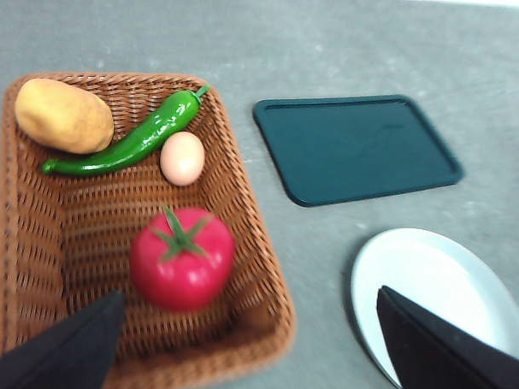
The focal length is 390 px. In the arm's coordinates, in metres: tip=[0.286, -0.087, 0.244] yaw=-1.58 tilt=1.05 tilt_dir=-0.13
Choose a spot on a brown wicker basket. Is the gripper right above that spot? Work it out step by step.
Brown wicker basket: pixel (66, 230)
Where the gripper would land: below the picture
Error right in the picture ≈ -0.126 m
Error up in the picture ≈ 0.144 m
Picture right, in the arm's axes = (cos(yaw), sin(yaw)) = (cos(-1.58), sin(-1.58)) = (-0.009, -1.000)
Picture up, in the arm's axes = (-sin(yaw), cos(yaw)) = (1.000, -0.009)
Move = error right * picture right + error up * picture up = -0.126 * (-0.009, -1.000) + 0.144 * (1.000, -0.009) = (0.145, 0.125) m
Target = tip + move = (0.286, -0.087) + (0.145, 0.125) = (0.431, 0.038) m
Length of the move = sqrt(0.145^2 + 0.125^2) = 0.191 m
Lined up (within 0.02 m)? 0.191 >= 0.02, so no
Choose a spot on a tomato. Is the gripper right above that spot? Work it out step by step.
Tomato: pixel (181, 256)
Where the gripper would land: below the picture
Error right in the picture ≈ -0.025 m
Error up in the picture ≈ 0.096 m
Picture right, in the arm's axes = (cos(yaw), sin(yaw)) = (cos(-1.58), sin(-1.58)) = (-0.009, -1.000)
Picture up, in the arm's axes = (-sin(yaw), cos(yaw)) = (1.000, -0.009)
Move = error right * picture right + error up * picture up = -0.025 * (-0.009, -1.000) + 0.096 * (1.000, -0.009) = (0.096, 0.024) m
Target = tip + move = (0.286, -0.087) + (0.096, 0.024) = (0.382, -0.063) m
Length of the move = sqrt(0.096^2 + 0.024^2) = 0.099 m
Lined up (within 0.02 m)? 0.099 >= 0.02, so no
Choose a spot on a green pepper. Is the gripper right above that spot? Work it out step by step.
Green pepper: pixel (178, 110)
Where the gripper would land: below the picture
Error right in the picture ≈ -0.046 m
Error up in the picture ≈ 0.263 m
Picture right, in the arm's axes = (cos(yaw), sin(yaw)) = (cos(-1.58), sin(-1.58)) = (-0.009, -1.000)
Picture up, in the arm's axes = (-sin(yaw), cos(yaw)) = (1.000, -0.009)
Move = error right * picture right + error up * picture up = -0.046 * (-0.009, -1.000) + 0.263 * (1.000, -0.009) = (0.263, 0.044) m
Target = tip + move = (0.286, -0.087) + (0.263, 0.044) = (0.549, -0.043) m
Length of the move = sqrt(0.263^2 + 0.044^2) = 0.267 m
Lined up (within 0.02 m)? 0.267 >= 0.02, so no
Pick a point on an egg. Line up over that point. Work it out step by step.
Egg: pixel (183, 154)
Where the gripper would land: below the picture
Error right in the picture ≈ -0.036 m
Error up in the picture ≈ 0.218 m
Picture right, in the arm's axes = (cos(yaw), sin(yaw)) = (cos(-1.58), sin(-1.58)) = (-0.009, -1.000)
Picture up, in the arm's axes = (-sin(yaw), cos(yaw)) = (1.000, -0.009)
Move = error right * picture right + error up * picture up = -0.036 * (-0.009, -1.000) + 0.218 * (1.000, -0.009) = (0.218, 0.034) m
Target = tip + move = (0.286, -0.087) + (0.218, 0.034) = (0.504, -0.053) m
Length of the move = sqrt(0.218^2 + 0.034^2) = 0.221 m
Lined up already (within 0.02 m)? 0.221 >= 0.02, so no
